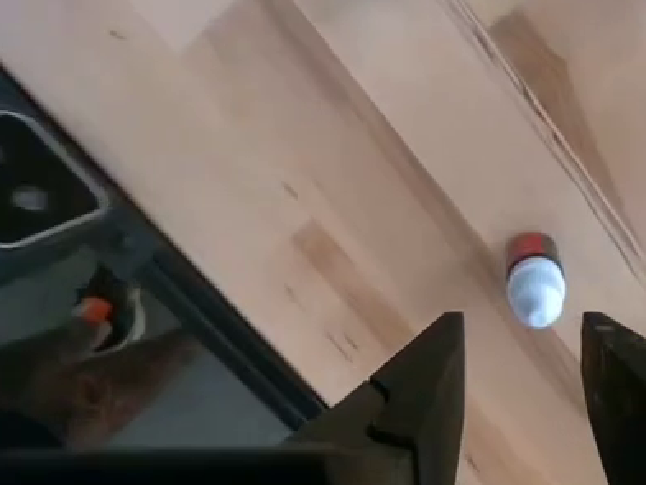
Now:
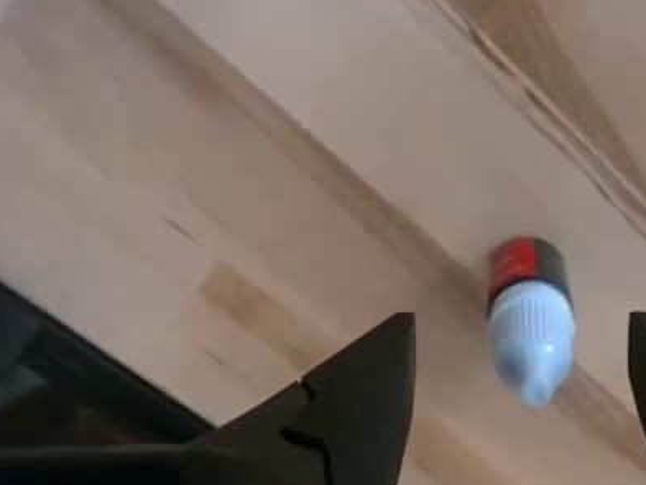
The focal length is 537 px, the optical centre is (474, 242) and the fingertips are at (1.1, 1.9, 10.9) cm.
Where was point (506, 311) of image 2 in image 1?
[523, 272]
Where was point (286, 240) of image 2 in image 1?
[366, 211]
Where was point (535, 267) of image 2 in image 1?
[541, 250]
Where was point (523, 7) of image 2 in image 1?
[560, 80]
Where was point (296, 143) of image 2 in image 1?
[389, 143]
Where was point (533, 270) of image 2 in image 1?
[540, 251]
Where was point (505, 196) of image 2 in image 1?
[524, 200]
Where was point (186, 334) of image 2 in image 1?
[275, 270]
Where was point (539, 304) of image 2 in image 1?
[545, 271]
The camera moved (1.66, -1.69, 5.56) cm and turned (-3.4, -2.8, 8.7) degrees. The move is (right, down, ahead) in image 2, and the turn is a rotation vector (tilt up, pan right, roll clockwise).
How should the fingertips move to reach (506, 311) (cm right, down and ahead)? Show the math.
Same point in image 1: (523, 272)
Lens distortion: small
Corrected for the turn = (523, 272) rotated by (3.4, 2.8, -8.7) degrees = (551, 231)
Shift in y = 231 - 311 = -80 px
Pixels from centre = 231 - 242 = -11 px
Depth = (focal length * move down - pixels from centre * move ahead) / shift = (537 * (-1.69) - (-11) * 5.56) / (-80) = (-907.53 - (-61.16)) / (-80) = -846.37 / (-80) = 10.6 cm
Right of the camera = (x - centre x) * depth / focal length = (506 - 474) * 10.6 / 537 = 0.6 cm
Down from the camera = (y - centre y) * depth / focal length = (311 - 242) * 10.6 / 537 = 1.4 cm
Offset = (right, down, depth) - fingertips = (0.6, 1.4, 10.6) - (1.1, 1.9, 10.9) = (-0.5, -0.5, -0.3) cm
Between the fingers? yes
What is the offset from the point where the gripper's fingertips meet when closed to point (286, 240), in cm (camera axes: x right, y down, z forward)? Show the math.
Same point in image 1: (366, 211)
Lens distortion: small
Corrected for the turn = (366, 211) rotated by (3.4, 2.8, -8.7) degrees = (387, 194)
Shift in x = 387 - 286 = 101 px
Pixels from centre = 387 - 474 = -87 px
Depth = (focal length * move right - pixels from centre * move ahead) / shift = (537 * 1.66 - (-87) * 5.56) / 101 = (891.42 - (-483.72)) / 101 = 1375.14 / 101 = 13.6 cm
Right of the camera = (x - centre x) * depth / focal length = (286 - 474) * 13.6 / 537 = -4.8 cm
Down from the camera = (y - centre y) * depth / focal length = (240 - 242) * 13.6 / 537 = -0.1 cm
Offset = (right, down, depth) - fingertips = (-4.8, -0.1, 13.6) - (1.1, 1.9, 10.9) = (-5.9, -2.0, 2.7) cm
Between the fingers? no
